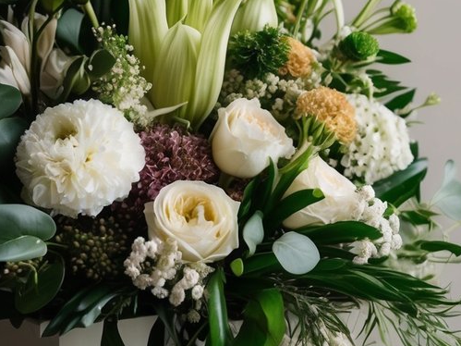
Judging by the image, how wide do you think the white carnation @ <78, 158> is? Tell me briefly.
74 millimeters wide.

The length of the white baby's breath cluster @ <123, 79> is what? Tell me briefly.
I make the white baby's breath cluster @ <123, 79> about 66 millimeters.

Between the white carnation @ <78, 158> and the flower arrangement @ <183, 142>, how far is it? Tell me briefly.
Straight line: 95 millimeters.

